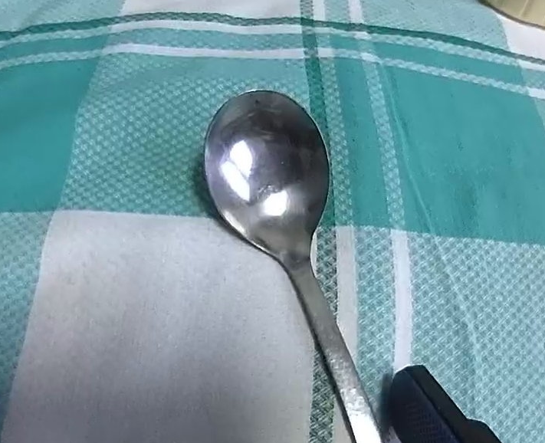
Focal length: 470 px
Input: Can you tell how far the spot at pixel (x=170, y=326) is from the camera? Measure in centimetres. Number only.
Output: 11.4
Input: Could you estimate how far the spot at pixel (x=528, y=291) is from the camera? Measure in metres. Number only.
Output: 0.126
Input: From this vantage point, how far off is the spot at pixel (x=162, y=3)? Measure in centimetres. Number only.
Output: 17.9
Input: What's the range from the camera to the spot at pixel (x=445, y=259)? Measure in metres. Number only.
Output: 0.129
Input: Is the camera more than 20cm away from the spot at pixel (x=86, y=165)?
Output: No
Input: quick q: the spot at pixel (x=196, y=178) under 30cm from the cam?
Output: Yes
